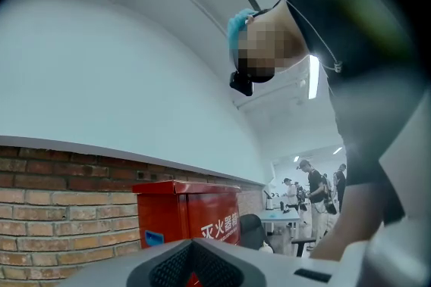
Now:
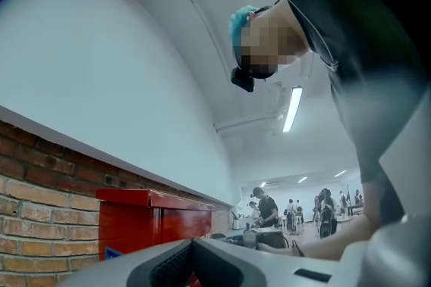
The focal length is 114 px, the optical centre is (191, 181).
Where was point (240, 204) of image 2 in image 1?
[273, 183]
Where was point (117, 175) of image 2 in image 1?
[148, 169]
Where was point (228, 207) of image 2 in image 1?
[260, 187]
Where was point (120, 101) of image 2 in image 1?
[134, 103]
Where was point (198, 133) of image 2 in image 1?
[217, 115]
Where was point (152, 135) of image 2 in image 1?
[172, 128]
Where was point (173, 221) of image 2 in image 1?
[199, 205]
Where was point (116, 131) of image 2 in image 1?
[138, 132]
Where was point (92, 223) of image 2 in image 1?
[132, 213]
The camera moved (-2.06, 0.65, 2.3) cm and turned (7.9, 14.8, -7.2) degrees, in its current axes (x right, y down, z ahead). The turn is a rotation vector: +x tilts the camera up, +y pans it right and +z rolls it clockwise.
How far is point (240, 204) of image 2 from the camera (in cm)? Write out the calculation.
Match in image 1: (273, 183)
Lens distortion: too large to triangulate
Estimated depth ≈ 348.3 cm
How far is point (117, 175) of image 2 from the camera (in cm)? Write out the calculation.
Match in image 1: (148, 169)
Lens distortion: too large to triangulate
Estimated depth ≈ 47.7 cm
